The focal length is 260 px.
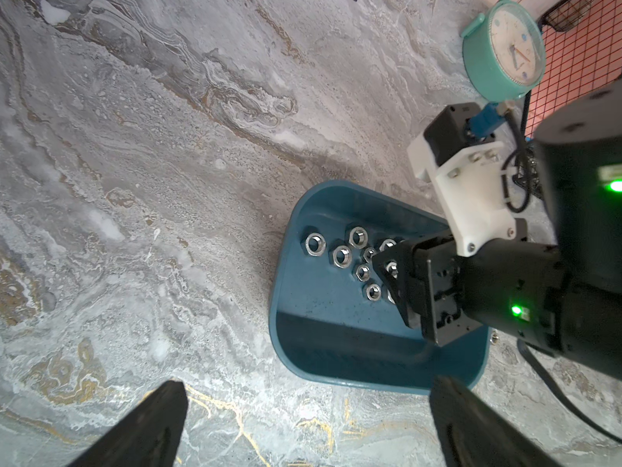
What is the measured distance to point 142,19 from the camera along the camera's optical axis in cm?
25.3

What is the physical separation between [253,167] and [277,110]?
0.067 metres

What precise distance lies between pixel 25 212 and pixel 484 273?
1.141 feet

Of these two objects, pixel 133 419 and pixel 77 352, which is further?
pixel 77 352

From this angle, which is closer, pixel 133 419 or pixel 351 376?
pixel 133 419

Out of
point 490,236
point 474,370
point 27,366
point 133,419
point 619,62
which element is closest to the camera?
point 133,419

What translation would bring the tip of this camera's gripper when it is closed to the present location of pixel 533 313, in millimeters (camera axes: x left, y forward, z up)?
(-118, 44, 13)

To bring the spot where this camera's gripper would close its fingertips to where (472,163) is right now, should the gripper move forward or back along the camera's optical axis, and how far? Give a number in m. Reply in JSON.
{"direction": "forward", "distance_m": 0.084}

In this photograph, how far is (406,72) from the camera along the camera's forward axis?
1.165ft

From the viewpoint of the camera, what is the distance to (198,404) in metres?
0.237

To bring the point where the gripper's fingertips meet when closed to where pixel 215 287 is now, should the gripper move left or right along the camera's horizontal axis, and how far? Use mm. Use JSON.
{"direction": "left", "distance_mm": 92}

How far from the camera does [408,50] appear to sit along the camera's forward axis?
0.360 metres

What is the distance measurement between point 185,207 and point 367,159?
213 millimetres

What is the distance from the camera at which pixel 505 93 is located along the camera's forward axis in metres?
0.389

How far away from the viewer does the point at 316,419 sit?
27.2 cm

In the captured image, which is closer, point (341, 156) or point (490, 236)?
point (490, 236)

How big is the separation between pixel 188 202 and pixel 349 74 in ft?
0.780

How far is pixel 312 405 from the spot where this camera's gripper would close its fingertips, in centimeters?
21.4

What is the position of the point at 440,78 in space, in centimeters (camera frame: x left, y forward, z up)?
(-18.4, 37.6, 20.5)

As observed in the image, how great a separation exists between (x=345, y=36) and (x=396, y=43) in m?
0.077

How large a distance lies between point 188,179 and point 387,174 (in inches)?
9.02

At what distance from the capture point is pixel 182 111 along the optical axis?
257 mm

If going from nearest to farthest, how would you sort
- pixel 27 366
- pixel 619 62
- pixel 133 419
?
1. pixel 133 419
2. pixel 27 366
3. pixel 619 62

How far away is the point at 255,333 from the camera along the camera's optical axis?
0.260 meters

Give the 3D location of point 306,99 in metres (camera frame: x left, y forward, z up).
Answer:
(0.005, 0.303, 0.144)

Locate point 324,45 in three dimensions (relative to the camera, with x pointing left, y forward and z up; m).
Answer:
(-0.016, 0.317, 0.210)

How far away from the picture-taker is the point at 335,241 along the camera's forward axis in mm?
297
